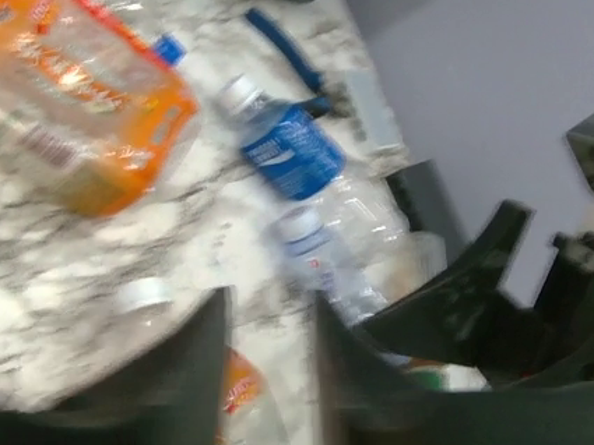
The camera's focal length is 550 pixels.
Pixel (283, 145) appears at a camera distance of 45.4 cm.
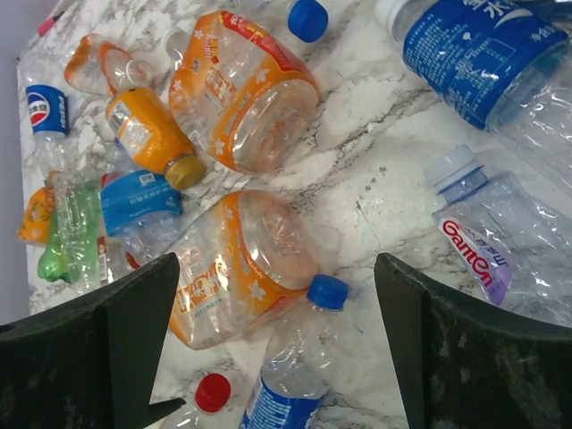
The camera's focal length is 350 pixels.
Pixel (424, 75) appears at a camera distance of 21.7 cm.
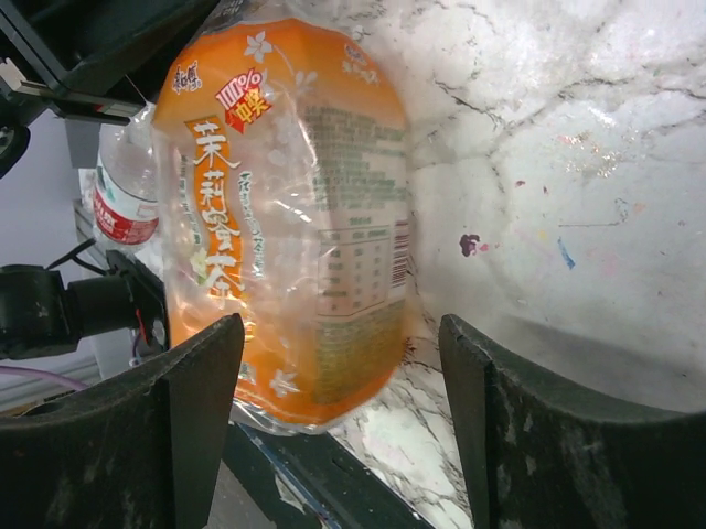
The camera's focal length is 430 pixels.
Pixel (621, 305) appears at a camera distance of 12.9 cm.
